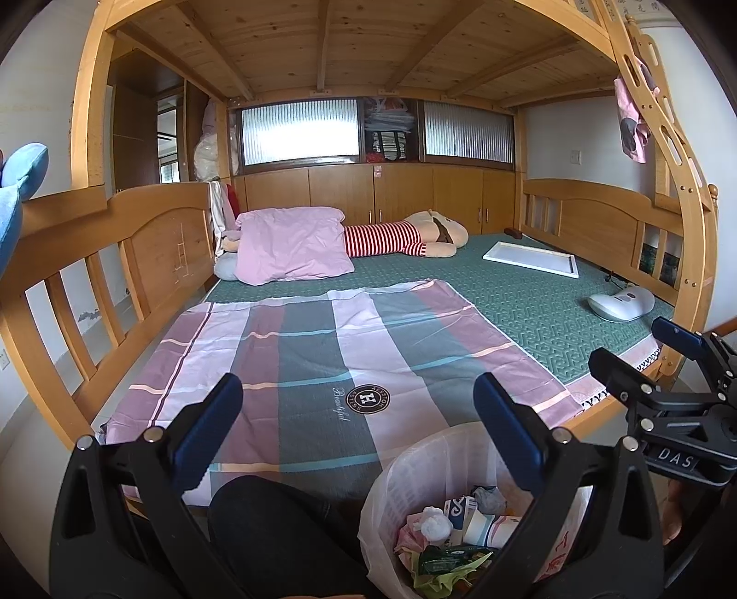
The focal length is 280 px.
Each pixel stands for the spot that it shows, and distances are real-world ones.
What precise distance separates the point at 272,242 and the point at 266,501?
1073mm

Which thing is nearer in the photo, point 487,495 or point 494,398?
point 494,398

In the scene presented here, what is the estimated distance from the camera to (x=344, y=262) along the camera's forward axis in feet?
3.92

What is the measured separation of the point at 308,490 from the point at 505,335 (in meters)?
0.60

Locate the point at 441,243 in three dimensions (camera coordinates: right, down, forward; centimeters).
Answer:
(42.3, -26.5, 136.8)

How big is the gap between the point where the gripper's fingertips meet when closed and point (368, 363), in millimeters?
502

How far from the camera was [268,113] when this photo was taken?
1419mm

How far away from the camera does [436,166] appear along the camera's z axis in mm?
1626

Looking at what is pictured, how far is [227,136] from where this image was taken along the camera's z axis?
1.34 m

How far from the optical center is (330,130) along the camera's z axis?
1.53 meters

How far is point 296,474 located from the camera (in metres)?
0.36

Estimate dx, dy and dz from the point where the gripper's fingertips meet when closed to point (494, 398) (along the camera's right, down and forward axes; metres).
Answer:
(0.051, 0.003, -0.040)

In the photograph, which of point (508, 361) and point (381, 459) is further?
point (508, 361)

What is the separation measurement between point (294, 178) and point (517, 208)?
156.8cm

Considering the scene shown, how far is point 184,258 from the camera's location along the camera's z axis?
926 millimetres

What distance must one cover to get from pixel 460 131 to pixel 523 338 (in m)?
1.56

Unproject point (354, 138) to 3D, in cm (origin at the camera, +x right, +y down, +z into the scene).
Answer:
(-1.9, -97.5, 156.7)

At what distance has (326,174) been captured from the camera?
156.7 centimetres

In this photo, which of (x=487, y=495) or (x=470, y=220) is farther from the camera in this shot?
(x=470, y=220)

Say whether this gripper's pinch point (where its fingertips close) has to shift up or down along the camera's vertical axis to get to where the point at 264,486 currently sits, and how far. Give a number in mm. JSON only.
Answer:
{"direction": "down", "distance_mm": 183}

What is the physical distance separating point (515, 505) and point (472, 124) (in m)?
2.04

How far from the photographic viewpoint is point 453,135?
159.5 centimetres

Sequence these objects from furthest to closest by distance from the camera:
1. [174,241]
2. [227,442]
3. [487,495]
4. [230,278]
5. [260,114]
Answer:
[260,114] > [230,278] > [174,241] > [227,442] > [487,495]

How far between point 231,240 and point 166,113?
2815mm

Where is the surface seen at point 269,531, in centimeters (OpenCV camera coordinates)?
(-9.0, 24.2, 20.4)

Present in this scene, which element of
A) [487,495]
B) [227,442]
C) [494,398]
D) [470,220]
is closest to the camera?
[494,398]

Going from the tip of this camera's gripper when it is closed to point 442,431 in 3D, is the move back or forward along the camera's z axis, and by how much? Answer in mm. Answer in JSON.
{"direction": "forward", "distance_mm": 218}
